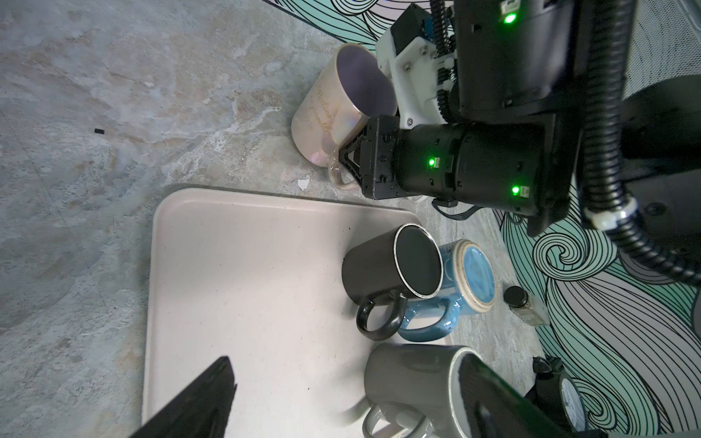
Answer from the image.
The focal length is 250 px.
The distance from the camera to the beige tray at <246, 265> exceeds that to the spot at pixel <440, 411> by 4 cm.
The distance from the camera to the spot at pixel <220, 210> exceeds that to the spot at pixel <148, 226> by 4 cm.
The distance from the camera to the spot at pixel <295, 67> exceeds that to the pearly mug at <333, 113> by 14 cm.
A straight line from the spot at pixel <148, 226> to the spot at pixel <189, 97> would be 15 cm long.
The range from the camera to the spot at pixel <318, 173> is 36 cm.
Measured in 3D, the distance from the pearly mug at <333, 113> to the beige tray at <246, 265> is 18 cm.
